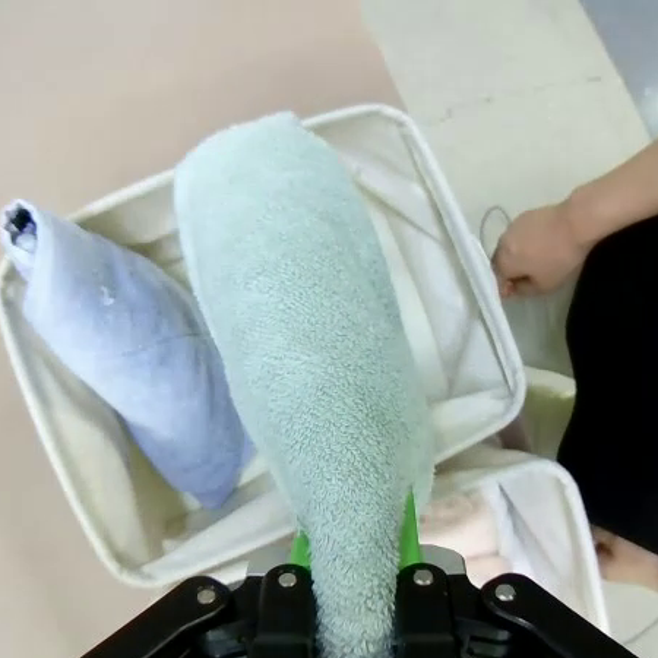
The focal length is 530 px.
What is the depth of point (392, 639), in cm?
9.5
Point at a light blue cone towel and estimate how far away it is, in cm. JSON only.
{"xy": [284, 259], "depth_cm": 14.8}
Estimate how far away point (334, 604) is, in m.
0.100
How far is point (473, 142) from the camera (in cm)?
131.3
